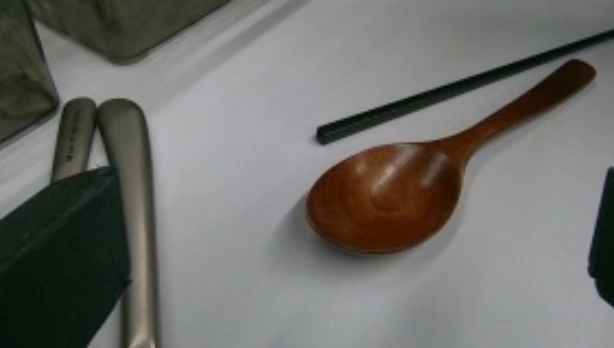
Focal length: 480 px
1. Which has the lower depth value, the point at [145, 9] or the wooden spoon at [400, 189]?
The wooden spoon at [400, 189].
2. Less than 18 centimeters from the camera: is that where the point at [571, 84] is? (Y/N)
N.
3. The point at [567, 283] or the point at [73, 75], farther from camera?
The point at [73, 75].
